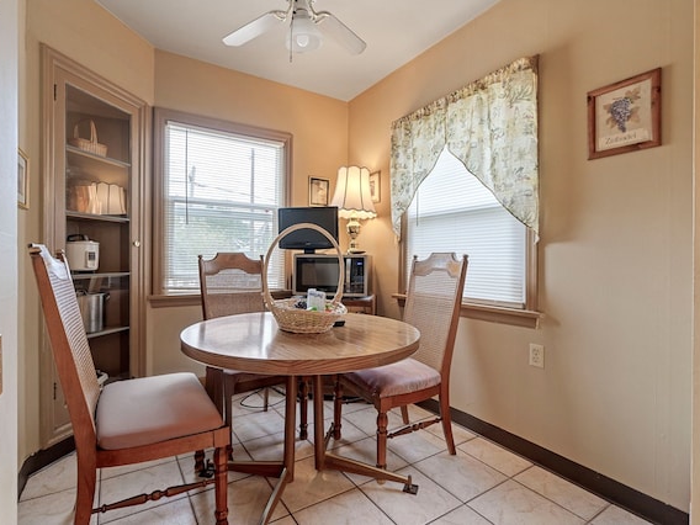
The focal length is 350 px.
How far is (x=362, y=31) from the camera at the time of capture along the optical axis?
8.01 ft

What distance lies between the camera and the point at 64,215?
1.97 metres

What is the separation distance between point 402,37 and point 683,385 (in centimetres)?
251

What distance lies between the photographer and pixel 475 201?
2.34 meters

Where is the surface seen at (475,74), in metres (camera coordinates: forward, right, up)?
(2.31, 0.80, 1.21)

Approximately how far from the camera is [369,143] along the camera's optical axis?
10.7ft

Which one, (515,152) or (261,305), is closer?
(515,152)

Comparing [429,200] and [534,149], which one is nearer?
[534,149]

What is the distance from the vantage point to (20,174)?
1.61 m

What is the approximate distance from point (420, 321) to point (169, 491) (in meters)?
1.48

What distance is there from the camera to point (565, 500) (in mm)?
1655

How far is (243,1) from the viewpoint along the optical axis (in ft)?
6.97

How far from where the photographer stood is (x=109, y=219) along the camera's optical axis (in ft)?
7.70

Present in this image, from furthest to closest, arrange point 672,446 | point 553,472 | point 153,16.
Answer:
point 153,16 > point 553,472 > point 672,446

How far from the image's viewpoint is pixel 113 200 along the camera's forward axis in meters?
2.39

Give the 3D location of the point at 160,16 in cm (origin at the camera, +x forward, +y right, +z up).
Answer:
(225, -124, 160)

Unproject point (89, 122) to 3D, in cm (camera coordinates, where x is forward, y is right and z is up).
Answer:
(222, -169, 90)

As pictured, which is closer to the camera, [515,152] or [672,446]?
[672,446]

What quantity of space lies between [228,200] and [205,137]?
0.53 meters

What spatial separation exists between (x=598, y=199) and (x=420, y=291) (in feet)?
3.30

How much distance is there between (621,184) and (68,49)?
2.98m

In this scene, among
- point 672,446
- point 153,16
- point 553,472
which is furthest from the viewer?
point 153,16

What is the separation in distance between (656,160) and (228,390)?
86.3 inches
